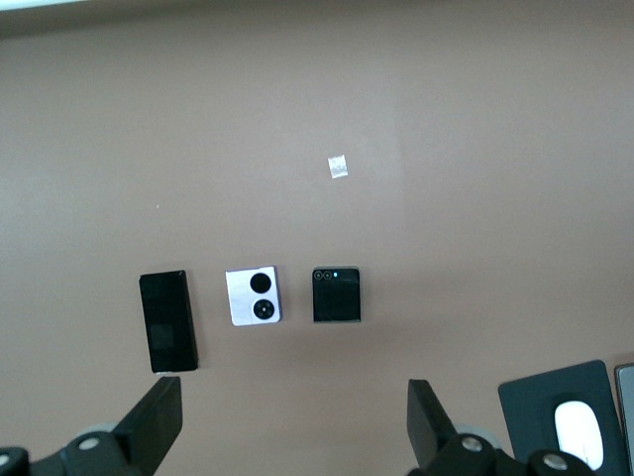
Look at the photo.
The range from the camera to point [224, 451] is 0.611 m.
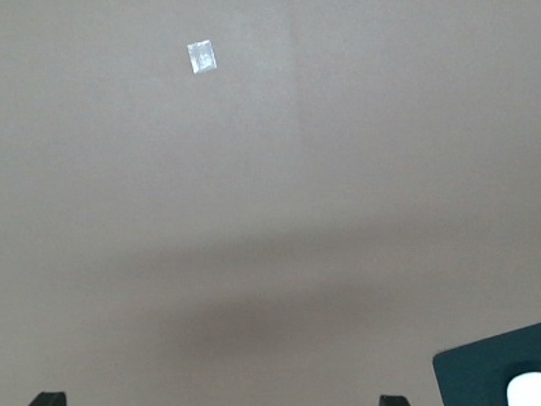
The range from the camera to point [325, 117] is 0.554 m.
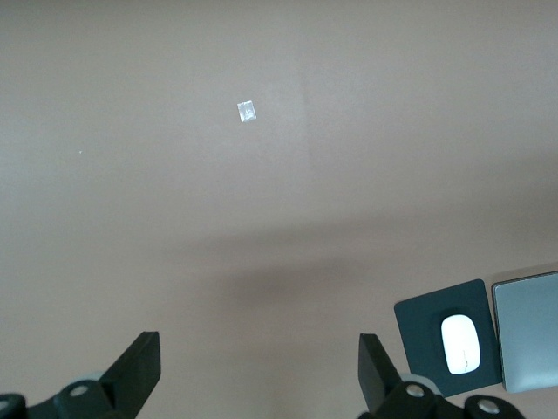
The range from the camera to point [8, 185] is 0.556 m.
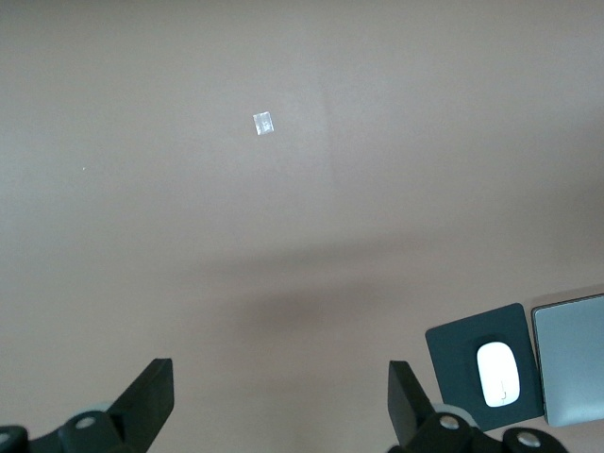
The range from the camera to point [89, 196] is 0.553 m.
